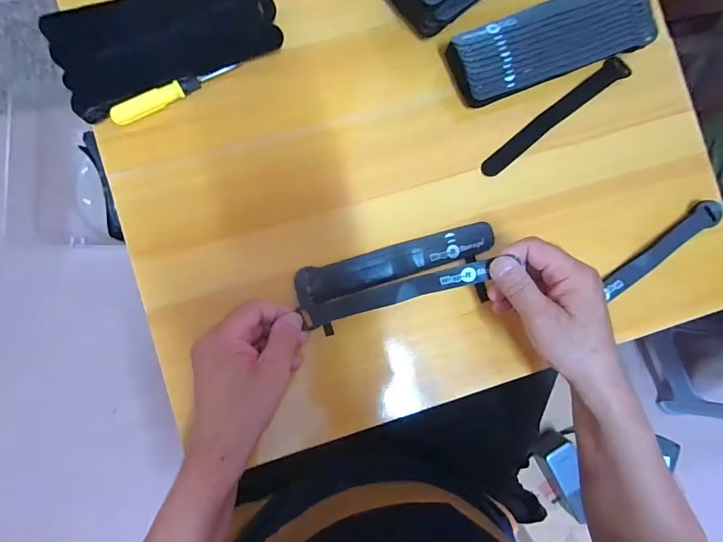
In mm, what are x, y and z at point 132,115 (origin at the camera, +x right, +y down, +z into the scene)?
(-210, -143, 367)

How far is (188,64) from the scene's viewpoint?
1.292ft

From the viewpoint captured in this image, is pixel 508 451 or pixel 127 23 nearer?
pixel 127 23

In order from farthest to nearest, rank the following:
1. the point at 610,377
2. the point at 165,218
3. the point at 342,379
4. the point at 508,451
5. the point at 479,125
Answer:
the point at 342,379
the point at 508,451
the point at 479,125
the point at 165,218
the point at 610,377

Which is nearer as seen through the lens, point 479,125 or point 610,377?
point 610,377

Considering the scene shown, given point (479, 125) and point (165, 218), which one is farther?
point (479, 125)

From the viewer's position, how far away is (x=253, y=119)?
38.5 centimetres

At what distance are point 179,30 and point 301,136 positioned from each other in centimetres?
15.1

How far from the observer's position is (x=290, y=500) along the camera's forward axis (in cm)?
48.8

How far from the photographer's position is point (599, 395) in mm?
285

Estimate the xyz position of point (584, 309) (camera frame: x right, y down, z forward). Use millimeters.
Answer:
(165, 29, 284)

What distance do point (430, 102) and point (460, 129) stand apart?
4.2cm

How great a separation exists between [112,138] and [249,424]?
0.287 metres

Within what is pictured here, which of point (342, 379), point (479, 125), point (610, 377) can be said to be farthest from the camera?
point (342, 379)

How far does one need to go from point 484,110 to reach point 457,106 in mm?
28

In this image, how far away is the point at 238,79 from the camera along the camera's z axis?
1.234 ft

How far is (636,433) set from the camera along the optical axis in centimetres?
28.6

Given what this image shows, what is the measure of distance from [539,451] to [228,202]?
0.605 m

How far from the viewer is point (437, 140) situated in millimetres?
404

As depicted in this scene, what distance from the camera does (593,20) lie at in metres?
0.385

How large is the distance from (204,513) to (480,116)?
42.8cm

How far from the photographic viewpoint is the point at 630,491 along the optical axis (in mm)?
299

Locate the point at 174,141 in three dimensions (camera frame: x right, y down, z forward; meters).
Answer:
(-0.176, -0.121, 0.374)
